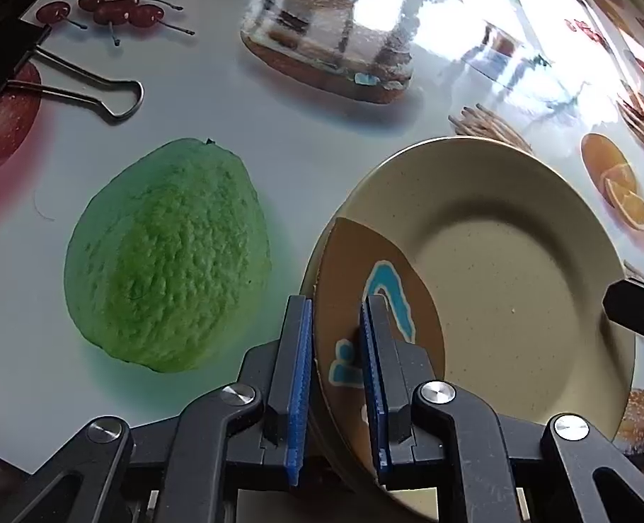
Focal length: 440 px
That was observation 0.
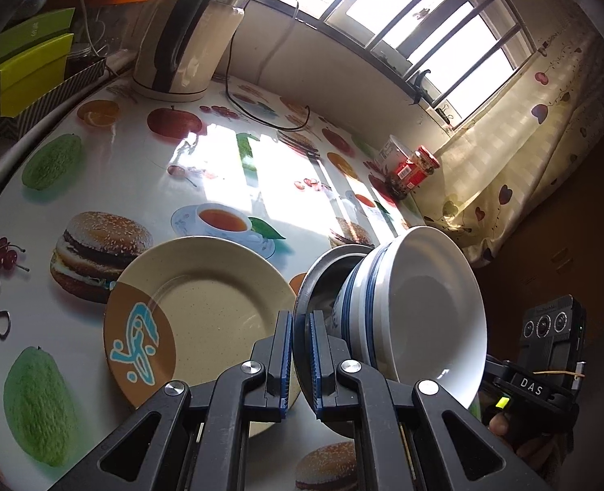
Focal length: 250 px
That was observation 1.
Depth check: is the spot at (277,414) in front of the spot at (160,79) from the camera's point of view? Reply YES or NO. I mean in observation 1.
YES
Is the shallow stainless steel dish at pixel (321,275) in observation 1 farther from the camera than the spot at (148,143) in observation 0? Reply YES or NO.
NO
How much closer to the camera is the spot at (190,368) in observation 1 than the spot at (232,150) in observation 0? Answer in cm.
3.1 cm
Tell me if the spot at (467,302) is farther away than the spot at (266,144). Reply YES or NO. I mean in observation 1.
NO
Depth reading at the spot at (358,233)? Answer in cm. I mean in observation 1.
37.6 cm
